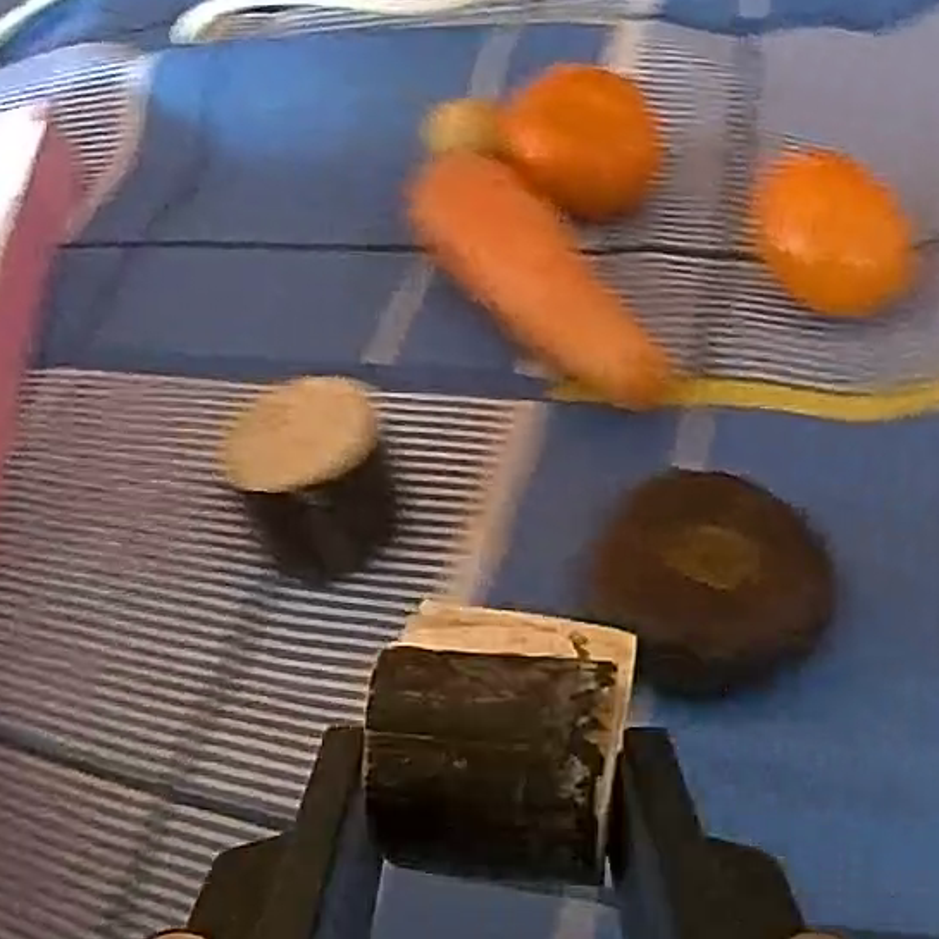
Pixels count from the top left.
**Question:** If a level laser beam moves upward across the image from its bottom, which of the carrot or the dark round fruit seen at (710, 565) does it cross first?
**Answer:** the dark round fruit

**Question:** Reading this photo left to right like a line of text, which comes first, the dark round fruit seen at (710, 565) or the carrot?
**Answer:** the carrot

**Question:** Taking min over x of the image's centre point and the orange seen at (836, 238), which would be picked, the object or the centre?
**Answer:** the centre

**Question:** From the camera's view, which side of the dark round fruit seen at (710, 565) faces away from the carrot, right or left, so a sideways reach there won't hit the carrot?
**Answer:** right

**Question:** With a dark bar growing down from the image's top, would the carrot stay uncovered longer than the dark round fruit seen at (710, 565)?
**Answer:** no

